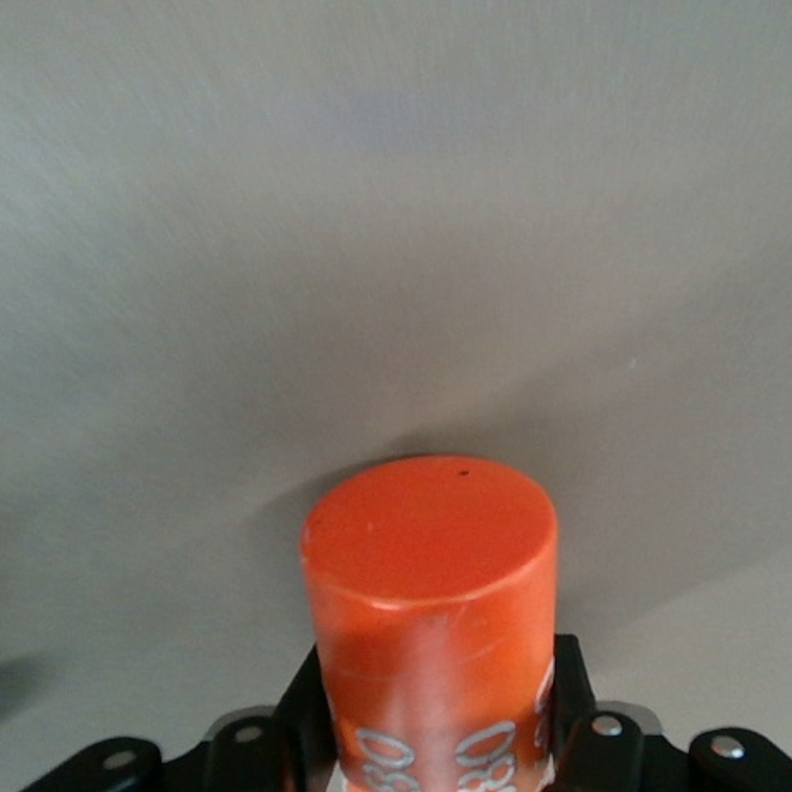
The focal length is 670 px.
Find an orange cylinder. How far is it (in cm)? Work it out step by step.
Pixel: (428, 554)
Edges: (316, 639), (552, 639)
Apparent span = 552 - 316 = 236 px
Actual span ≈ 4.1 cm
Depth = focal length * actual span / apparent span = 670 * 4.1 / 236 = 11.6 cm
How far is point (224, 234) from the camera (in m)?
0.119
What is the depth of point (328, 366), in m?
0.133
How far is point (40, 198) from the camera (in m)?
0.112
